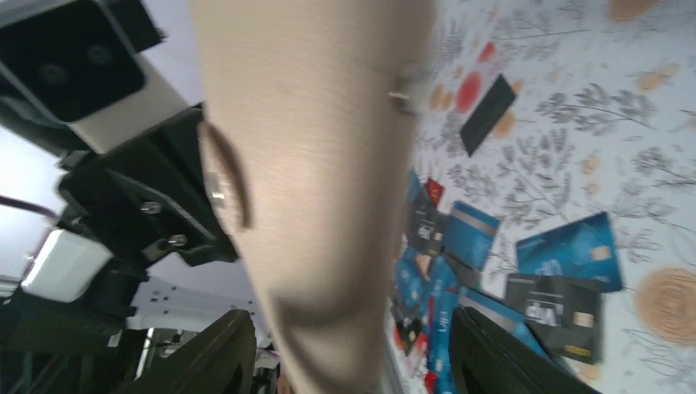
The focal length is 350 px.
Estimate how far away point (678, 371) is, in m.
0.18
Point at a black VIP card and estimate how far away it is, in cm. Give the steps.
Pixel: (556, 300)
Edges: (551, 351), (556, 277)
Span in the image = √((556 − 551)² + (351 − 277)²) = 74 px
Actual span ≈ 5.3 cm
Distance from the camera = focal length × actual span ÷ span in the image = 350 × 5.3 ÷ 74 = 25.1 cm
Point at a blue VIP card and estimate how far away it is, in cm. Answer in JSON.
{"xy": [571, 250], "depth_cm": 25.5}
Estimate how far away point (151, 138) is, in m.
0.16
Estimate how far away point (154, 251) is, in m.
0.19
